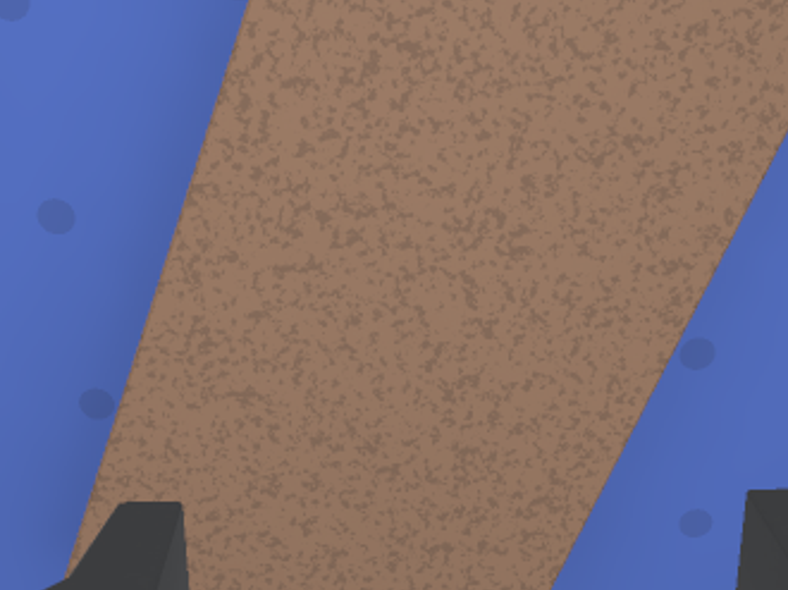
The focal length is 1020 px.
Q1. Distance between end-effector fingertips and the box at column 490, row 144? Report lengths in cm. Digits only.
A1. 11.7

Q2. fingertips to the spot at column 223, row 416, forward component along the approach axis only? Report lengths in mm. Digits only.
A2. 118

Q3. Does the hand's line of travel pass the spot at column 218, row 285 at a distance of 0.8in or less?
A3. Nope.

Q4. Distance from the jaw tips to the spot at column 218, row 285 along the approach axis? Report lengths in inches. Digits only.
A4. 4.6

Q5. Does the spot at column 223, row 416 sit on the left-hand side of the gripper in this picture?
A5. Yep.

